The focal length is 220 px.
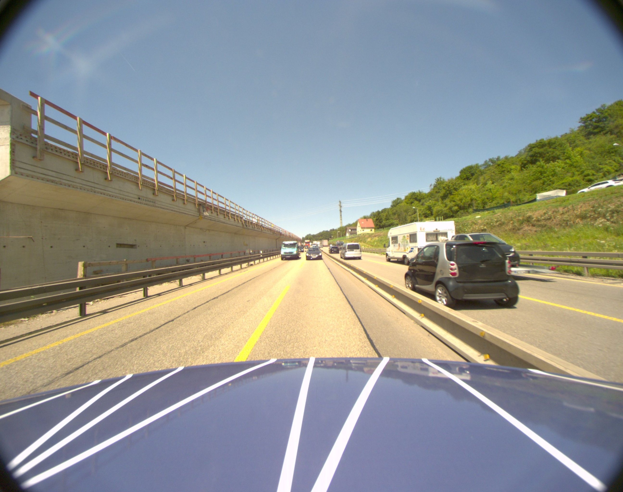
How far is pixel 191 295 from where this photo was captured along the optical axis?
824cm

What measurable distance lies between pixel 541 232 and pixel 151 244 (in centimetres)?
3786

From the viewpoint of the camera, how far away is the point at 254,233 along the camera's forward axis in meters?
33.1

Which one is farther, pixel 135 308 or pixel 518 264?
pixel 135 308

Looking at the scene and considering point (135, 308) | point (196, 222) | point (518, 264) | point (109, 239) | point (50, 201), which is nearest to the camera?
point (518, 264)

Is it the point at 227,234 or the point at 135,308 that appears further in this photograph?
the point at 227,234

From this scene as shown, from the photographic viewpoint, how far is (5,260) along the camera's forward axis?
6.87 m

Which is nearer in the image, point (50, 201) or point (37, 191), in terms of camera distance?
point (37, 191)

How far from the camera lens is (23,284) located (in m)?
7.24

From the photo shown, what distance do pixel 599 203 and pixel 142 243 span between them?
40.6 meters

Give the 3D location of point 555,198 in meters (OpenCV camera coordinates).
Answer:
(33.82, -6.93, 30.53)

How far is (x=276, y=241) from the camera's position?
5501 cm

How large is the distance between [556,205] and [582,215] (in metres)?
5.81

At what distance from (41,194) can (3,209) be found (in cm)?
102

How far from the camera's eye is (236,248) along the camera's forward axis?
88.0 feet

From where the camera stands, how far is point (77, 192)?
26.5ft

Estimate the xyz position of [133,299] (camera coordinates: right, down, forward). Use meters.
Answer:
(-6.32, 1.81, 7.71)

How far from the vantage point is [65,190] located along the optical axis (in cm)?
763

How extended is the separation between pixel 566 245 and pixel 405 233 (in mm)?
17661

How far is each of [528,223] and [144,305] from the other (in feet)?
127

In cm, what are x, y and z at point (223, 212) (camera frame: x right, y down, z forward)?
(-853, -340, 2093)

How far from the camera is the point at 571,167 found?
4824 cm

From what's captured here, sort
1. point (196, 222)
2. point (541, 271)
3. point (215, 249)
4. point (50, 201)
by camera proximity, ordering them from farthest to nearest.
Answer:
point (215, 249), point (196, 222), point (50, 201), point (541, 271)
